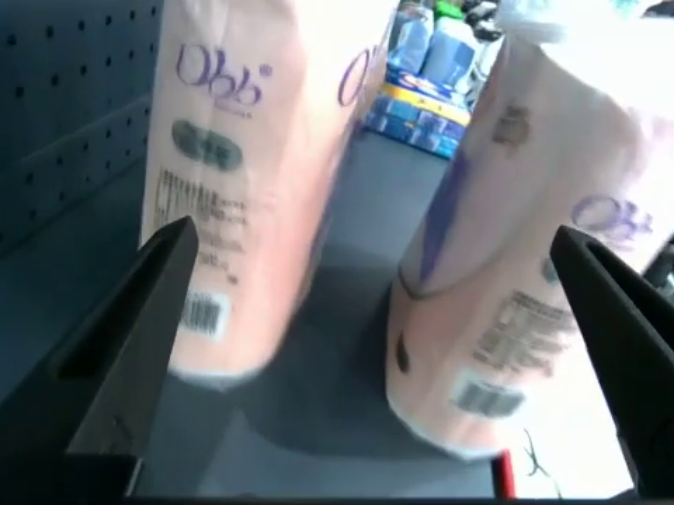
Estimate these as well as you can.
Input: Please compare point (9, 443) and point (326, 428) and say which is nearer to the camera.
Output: That would be point (9, 443).
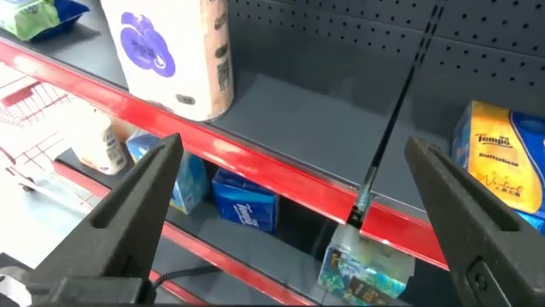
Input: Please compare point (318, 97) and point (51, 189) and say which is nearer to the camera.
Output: That would be point (318, 97).
